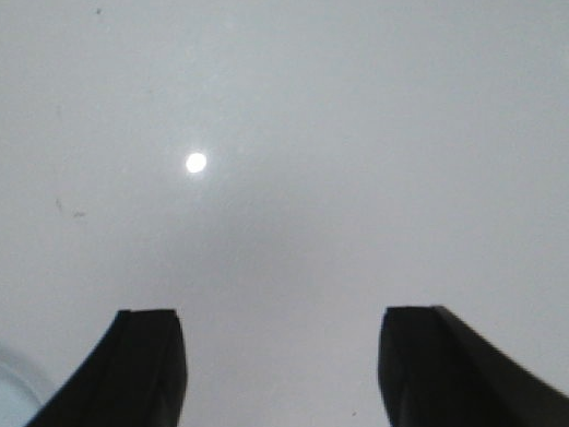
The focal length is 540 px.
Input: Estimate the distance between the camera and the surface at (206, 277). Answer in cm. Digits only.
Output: 44.2
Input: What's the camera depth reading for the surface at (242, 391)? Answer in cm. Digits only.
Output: 41.1
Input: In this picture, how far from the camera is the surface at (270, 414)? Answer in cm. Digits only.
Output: 40.6
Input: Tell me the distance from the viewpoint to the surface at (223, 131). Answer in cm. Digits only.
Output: 49.3
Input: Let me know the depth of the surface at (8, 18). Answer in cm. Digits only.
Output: 53.1
